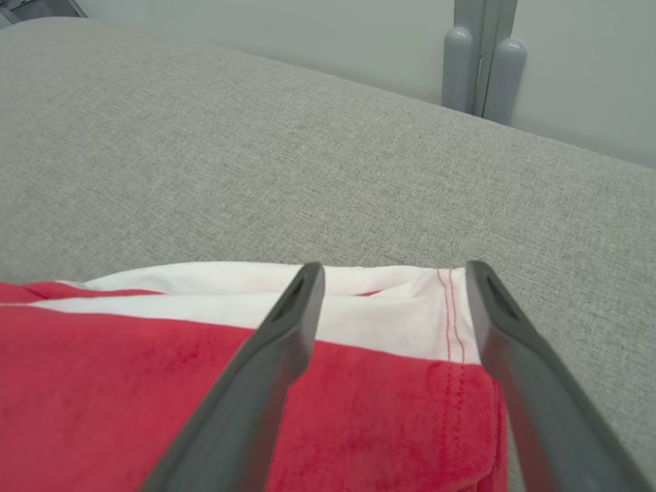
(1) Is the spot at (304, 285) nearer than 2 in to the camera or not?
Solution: No.
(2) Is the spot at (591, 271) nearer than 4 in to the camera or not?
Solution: No.
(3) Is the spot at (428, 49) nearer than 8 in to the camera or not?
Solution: No.
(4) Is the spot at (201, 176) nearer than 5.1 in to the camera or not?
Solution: No.
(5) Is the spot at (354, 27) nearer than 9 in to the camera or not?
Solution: No.
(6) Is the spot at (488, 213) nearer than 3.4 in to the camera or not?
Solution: No.
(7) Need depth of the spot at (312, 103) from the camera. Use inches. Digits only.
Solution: 9.7
